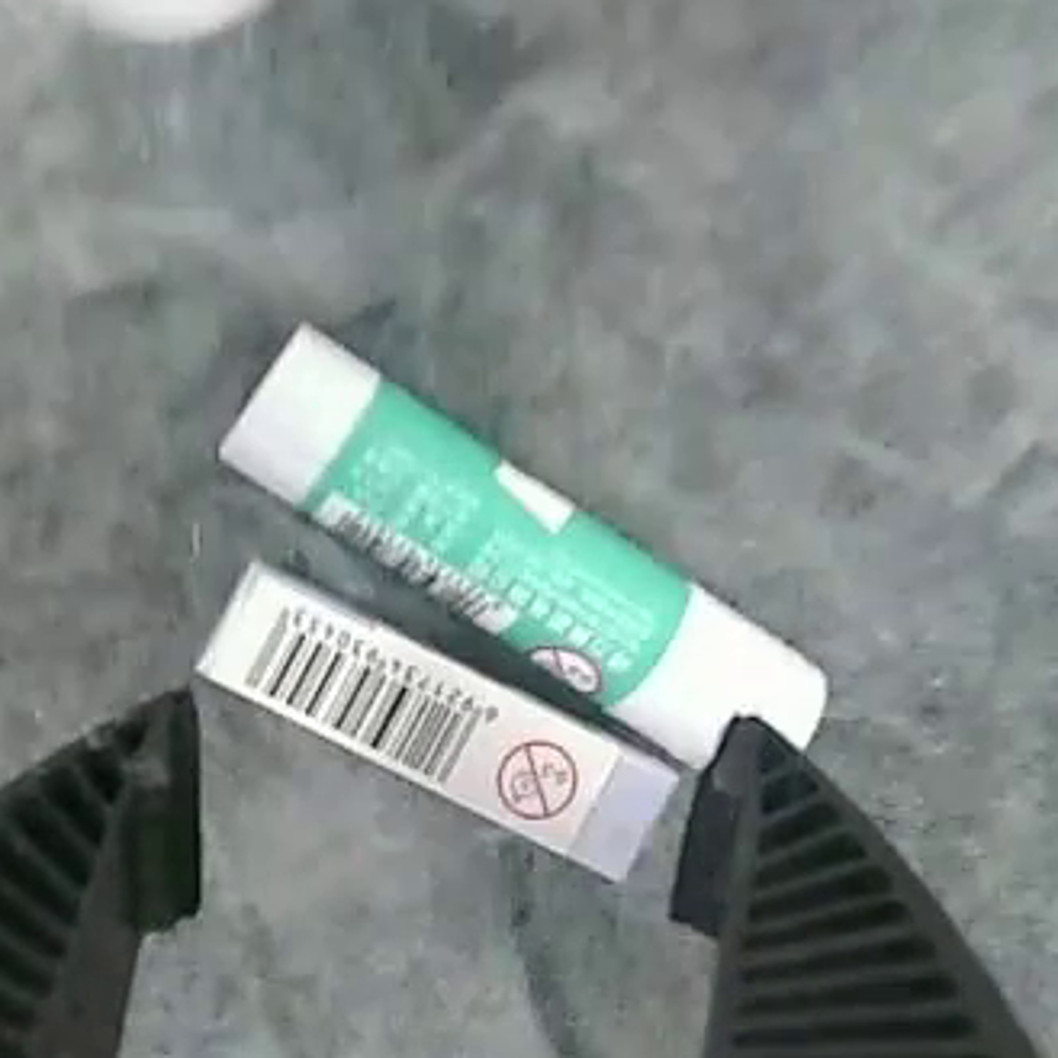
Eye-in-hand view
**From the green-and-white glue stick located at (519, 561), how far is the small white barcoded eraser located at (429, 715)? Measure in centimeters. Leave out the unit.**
2

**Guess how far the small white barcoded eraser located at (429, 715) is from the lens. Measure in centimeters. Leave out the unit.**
18

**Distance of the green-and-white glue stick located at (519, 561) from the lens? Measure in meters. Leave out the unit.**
0.17

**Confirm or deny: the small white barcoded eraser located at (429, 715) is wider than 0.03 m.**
no

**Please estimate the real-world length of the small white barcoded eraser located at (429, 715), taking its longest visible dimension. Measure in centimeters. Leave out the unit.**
6

